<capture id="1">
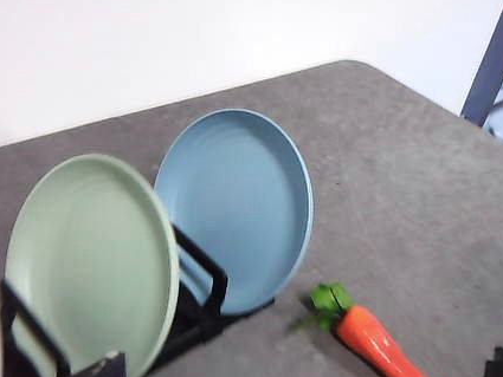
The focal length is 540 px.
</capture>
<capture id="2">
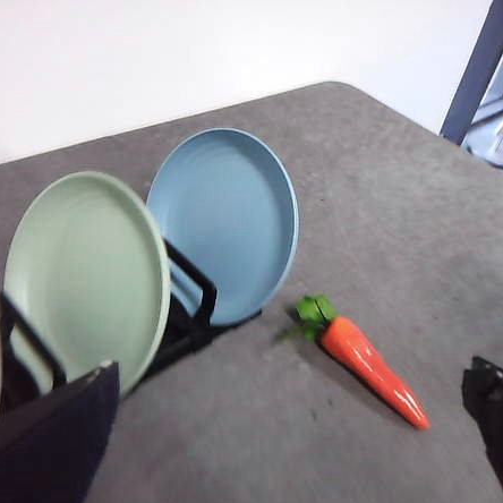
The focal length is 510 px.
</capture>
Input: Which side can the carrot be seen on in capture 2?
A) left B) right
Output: B)
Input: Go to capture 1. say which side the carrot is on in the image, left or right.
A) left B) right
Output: B)
